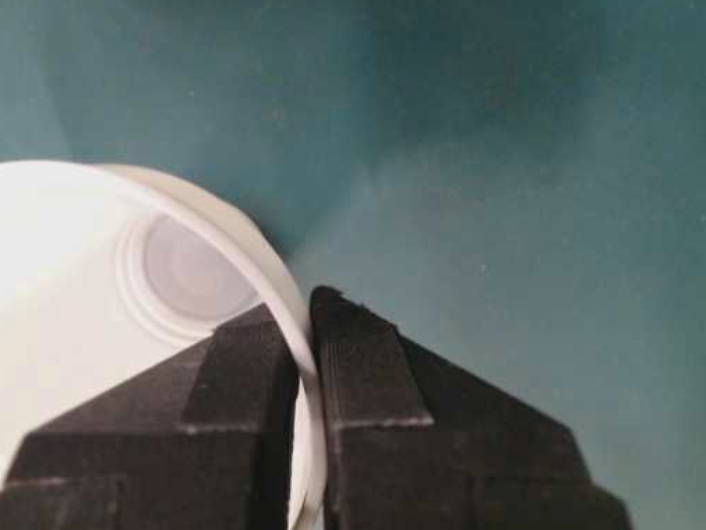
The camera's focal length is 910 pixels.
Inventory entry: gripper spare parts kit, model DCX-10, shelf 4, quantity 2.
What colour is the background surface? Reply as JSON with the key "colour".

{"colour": "teal"}

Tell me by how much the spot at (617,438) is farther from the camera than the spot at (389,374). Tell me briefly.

Close to 11.8 cm.

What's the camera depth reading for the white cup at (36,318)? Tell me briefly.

Close to 16.2 cm.

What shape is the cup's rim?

The cup's rim is round.

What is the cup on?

A plain teal surface

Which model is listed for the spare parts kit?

Model DCX-10

